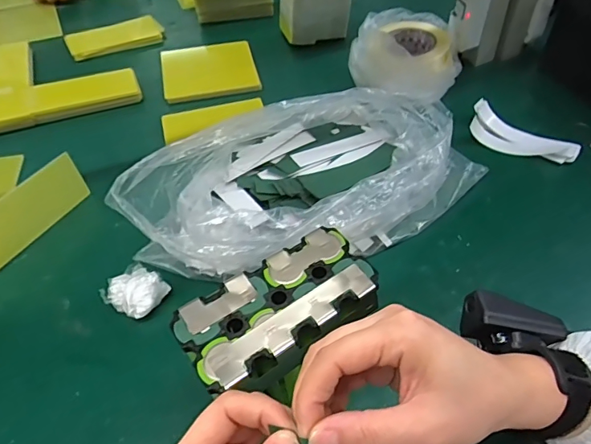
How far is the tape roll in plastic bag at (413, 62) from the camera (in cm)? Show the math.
Edge pixels: (348, 62), (461, 62)
Actual span ≈ 17.6 cm
Span in the image = 461 - 348 = 113 px
Focal length ≈ 460 px
Depth = focal length × actual span / span in the image = 460 × 17.6 / 113 = 71.6 cm
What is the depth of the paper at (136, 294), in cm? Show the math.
Edge pixels: (116, 311), (156, 271)
Actual span ≈ 5.7 cm
Span in the image = √((156 - 116)² + (311 - 271)²) = 57 px
Depth = focal length × actual span / span in the image = 460 × 5.7 / 57 = 46.0 cm
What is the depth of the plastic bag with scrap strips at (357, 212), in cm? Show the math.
Edge pixels: (133, 224), (485, 166)
Actual span ≈ 41.4 cm
Span in the image = √((485 - 133)² + (224 - 166)²) = 357 px
Depth = focal length × actual span / span in the image = 460 × 41.4 / 357 = 53.3 cm
